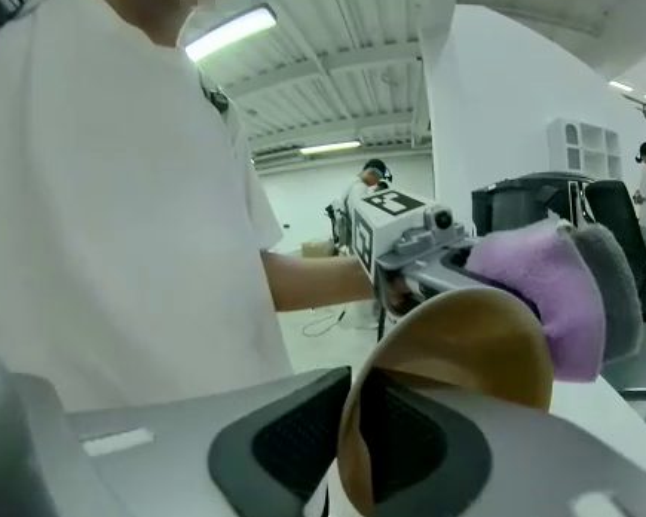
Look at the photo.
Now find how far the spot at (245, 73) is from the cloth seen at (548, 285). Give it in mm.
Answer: 3274 millimeters
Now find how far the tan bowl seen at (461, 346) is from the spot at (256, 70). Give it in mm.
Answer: 3194 millimeters
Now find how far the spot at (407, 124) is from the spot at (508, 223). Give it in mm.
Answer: 3066 millimeters
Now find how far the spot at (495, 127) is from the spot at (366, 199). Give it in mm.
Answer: 2609 millimeters
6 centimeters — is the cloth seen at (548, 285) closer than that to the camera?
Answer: No
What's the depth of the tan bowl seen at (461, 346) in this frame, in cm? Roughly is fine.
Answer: 11 centimeters
